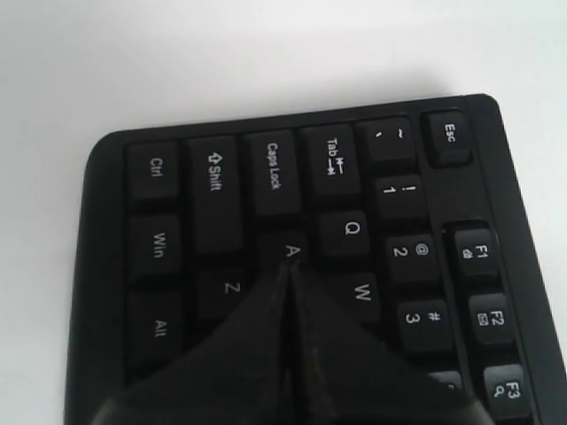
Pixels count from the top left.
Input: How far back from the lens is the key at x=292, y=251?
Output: about 13.1 centimetres
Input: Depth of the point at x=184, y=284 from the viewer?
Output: about 13.0 centimetres
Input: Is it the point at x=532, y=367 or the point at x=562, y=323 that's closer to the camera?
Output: the point at x=532, y=367
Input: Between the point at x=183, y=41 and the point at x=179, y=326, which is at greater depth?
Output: the point at x=183, y=41
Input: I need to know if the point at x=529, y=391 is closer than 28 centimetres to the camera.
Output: yes
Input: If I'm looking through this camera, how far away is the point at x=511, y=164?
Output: about 14.0 centimetres
